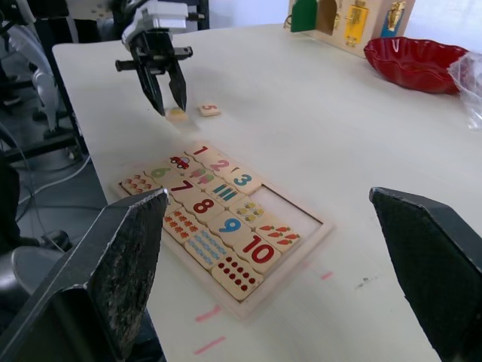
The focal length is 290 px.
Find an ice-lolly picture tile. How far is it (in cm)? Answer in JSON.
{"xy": [233, 273], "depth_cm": 23.5}
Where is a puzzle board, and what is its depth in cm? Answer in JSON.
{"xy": [235, 237], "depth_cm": 26.1}
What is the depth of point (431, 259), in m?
0.07
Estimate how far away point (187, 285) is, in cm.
22.9
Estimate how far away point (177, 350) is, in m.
0.19
